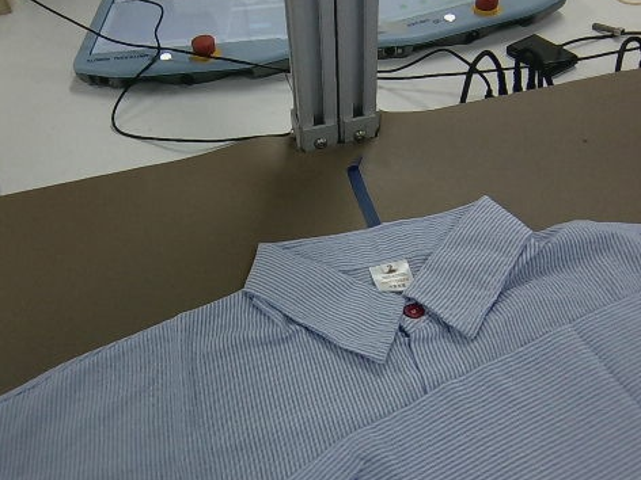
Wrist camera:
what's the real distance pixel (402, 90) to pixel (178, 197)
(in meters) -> 0.375 meters
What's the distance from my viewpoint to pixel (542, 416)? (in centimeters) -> 33.8 centimeters
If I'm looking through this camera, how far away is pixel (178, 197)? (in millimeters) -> 483 millimeters
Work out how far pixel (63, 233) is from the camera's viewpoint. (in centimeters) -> 46.2 centimeters
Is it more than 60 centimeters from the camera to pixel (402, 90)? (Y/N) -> Y
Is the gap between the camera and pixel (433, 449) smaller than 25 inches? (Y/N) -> Y
